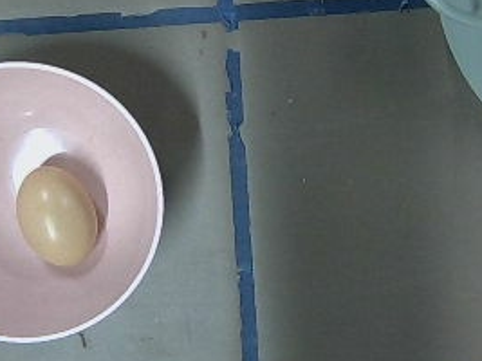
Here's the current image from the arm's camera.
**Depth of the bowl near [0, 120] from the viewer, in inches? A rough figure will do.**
19 in

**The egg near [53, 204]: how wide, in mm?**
54 mm

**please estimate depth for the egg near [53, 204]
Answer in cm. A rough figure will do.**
47 cm

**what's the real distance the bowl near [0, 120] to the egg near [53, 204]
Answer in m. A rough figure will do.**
0.06 m

